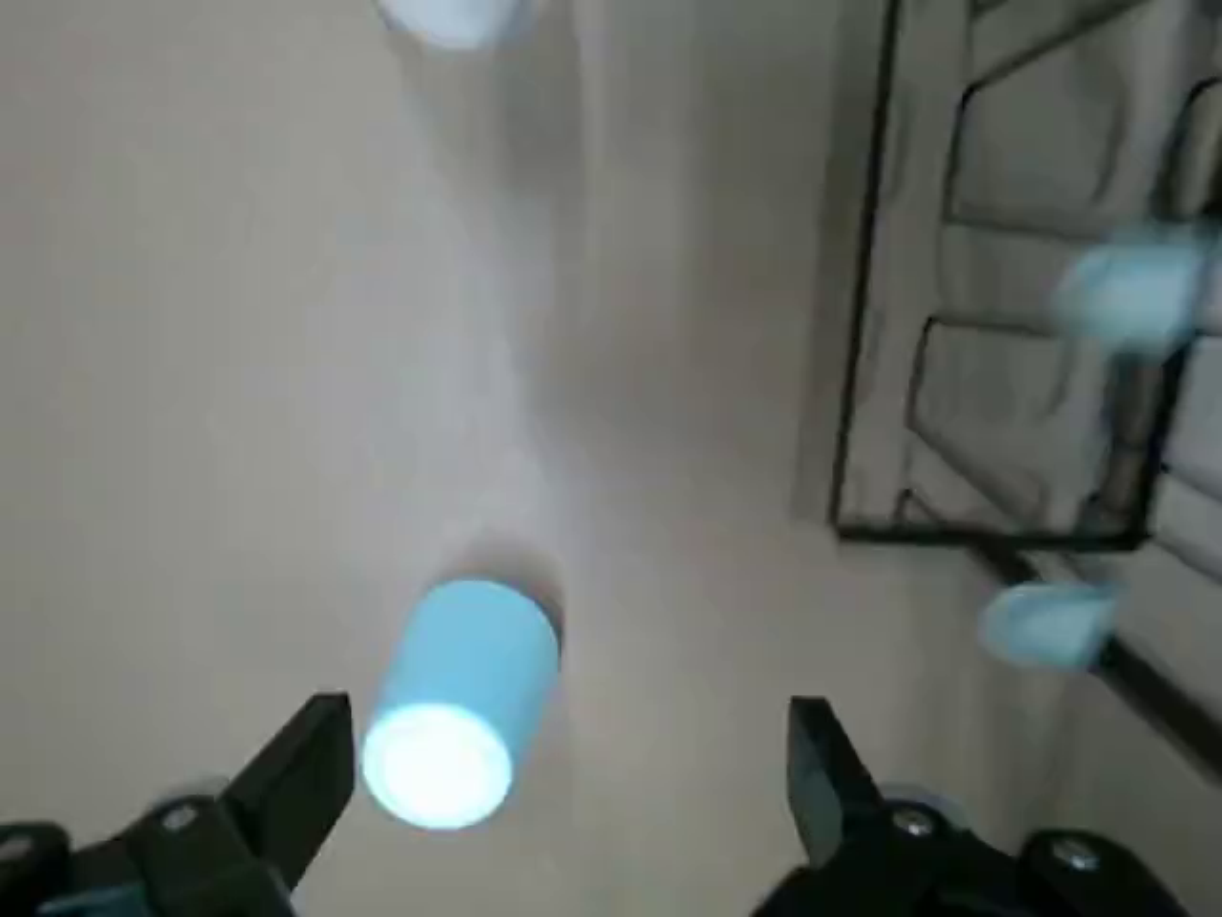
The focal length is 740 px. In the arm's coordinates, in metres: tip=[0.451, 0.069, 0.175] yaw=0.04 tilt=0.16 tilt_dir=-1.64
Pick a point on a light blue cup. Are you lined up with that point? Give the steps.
Light blue cup: at (459, 702)
Where the gripper would land: (608, 472)
Offset right in the image: about -0.053 m
Offset up in the image: about -0.066 m
Image right, in the arm's axes = (cos(yaw), sin(yaw)) = (cos(0.04), sin(0.04)) = (0.999, 0.040)
Image up, in the arm's axes = (-sin(yaw), cos(yaw)) = (-0.040, 0.999)
Move = offset right * image right + offset up * image up = -0.053 * (0.999, 0.040) + (-0.066) * (-0.040, 0.999) = (-0.050, -0.068) m
Target = tip + move = (0.451, 0.069) + (-0.050, -0.068) = (0.401, 0.001) m
Distance to move = sqrt((-0.050)^2 + (-0.068)^2) = 0.084 m
Lined up (within 0.02 m)? 0.084 >= 0.02, so no
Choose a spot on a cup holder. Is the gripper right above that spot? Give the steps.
Cup holder: at (993, 344)
Where the gripper would land: (608, 472)
Offset right in the image: about 0.158 m
Offset up in the image: about 0.055 m
Image right, in the arm's axes = (cos(yaw), sin(yaw)) = (cos(0.04), sin(0.04)) = (0.999, 0.040)
Image up, in the arm's axes = (-sin(yaw), cos(yaw)) = (-0.040, 0.999)
Move = offset right * image right + offset up * image up = 0.158 * (0.999, 0.040) + 0.055 * (-0.040, 0.999) = (0.156, 0.061) m
Target = tip + move = (0.451, 0.069) + (0.156, 0.061) = (0.607, 0.130) m
Distance to move = sqrt(0.156^2 + 0.061^2) = 0.168 m
Lined up (within 0.02 m)? 0.168 >= 0.02, so no
